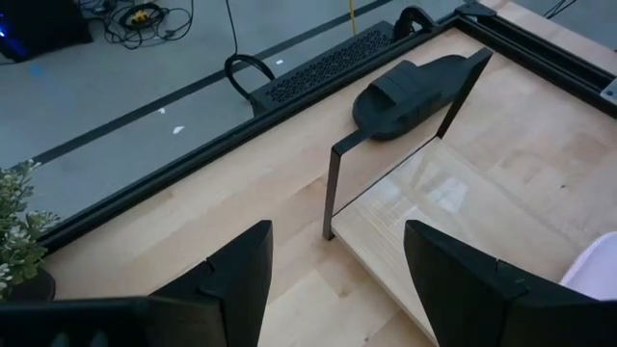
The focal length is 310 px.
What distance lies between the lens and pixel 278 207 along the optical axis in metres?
0.41

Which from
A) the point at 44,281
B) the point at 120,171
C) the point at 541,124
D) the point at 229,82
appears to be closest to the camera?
the point at 44,281

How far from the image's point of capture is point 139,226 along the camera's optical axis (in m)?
0.39

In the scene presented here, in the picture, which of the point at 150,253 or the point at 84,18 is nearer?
the point at 150,253

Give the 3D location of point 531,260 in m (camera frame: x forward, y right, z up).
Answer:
(0.329, 0.235, -0.090)

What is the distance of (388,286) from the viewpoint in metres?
0.31

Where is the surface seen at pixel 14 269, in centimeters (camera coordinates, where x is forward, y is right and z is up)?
(23.7, -22.7, -7.1)

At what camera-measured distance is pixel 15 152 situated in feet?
4.87

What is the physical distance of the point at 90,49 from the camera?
190.7 centimetres

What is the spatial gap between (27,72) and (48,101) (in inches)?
12.68

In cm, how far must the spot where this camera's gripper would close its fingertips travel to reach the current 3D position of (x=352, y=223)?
24.3

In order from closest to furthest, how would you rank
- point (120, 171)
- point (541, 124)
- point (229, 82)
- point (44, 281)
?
point (44, 281)
point (541, 124)
point (120, 171)
point (229, 82)

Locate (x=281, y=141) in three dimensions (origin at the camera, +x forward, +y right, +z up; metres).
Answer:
(0.464, -0.045, 0.053)

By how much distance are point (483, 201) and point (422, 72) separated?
8.34 inches

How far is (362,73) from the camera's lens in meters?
0.54

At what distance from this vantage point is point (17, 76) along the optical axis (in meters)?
1.77

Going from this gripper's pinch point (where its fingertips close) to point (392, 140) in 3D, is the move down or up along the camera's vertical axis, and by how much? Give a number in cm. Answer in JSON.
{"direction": "up", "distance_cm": 7.4}

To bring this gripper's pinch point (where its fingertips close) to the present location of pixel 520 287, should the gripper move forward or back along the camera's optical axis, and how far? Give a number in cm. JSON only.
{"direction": "back", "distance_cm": 4.8}

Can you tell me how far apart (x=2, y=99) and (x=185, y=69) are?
0.97 meters

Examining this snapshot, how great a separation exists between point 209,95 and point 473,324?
178.7 centimetres

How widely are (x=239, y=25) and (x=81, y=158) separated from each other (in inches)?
49.25

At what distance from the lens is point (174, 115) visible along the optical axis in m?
1.61

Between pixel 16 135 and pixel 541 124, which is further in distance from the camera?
pixel 16 135

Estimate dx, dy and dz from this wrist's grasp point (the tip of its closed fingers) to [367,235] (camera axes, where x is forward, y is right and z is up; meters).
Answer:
(0.230, 0.052, -0.045)

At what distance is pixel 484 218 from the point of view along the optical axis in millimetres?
353

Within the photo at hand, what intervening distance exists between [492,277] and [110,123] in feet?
6.16

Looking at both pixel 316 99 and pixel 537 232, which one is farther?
pixel 316 99
